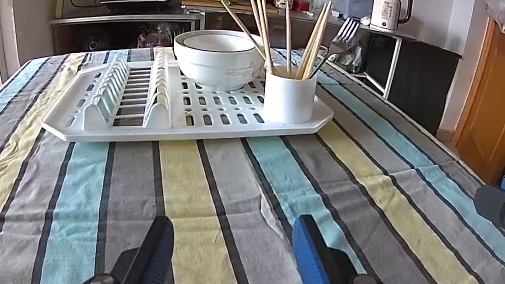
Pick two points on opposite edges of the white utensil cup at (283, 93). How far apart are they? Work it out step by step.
True size ≈ 6.4 cm
Edge pixels: (264, 91), (313, 98)
Size in the image = √((313 - 264)² + (98 - 91)²) = 49 px
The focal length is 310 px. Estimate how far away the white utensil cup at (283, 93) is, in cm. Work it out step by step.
Distance = focal length × true size / size in the image = 310 × 6.4 / 49 = 40.5 cm
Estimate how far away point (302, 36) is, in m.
1.758
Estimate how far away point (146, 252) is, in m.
0.093
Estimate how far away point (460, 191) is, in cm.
30.7
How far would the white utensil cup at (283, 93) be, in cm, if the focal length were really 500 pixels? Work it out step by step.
Distance = focal length × true size / size in the image = 500 × 6.4 / 49 = 65.3 cm
